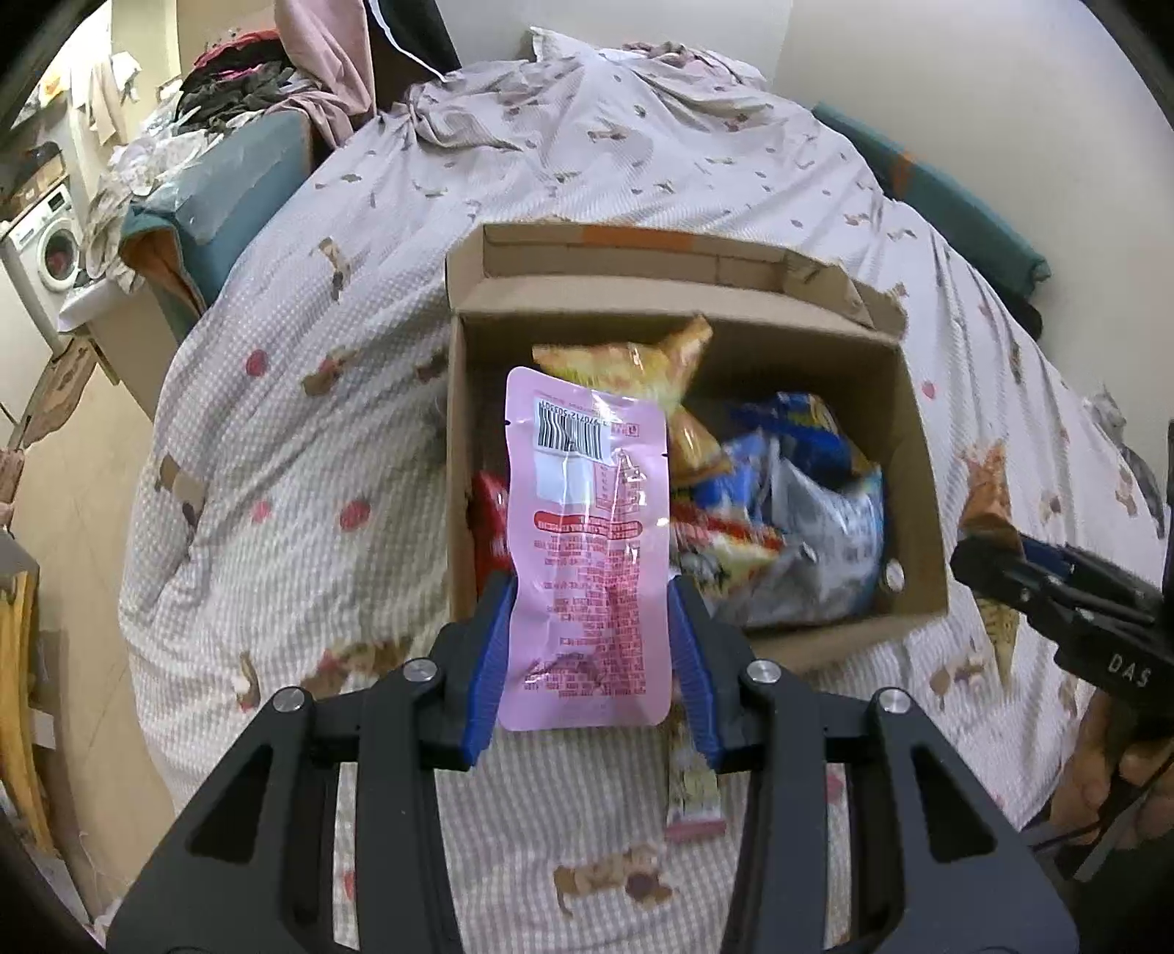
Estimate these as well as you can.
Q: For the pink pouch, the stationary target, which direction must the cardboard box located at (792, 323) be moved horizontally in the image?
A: left
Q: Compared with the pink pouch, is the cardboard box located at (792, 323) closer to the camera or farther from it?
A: farther
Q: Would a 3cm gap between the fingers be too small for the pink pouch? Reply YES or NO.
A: YES
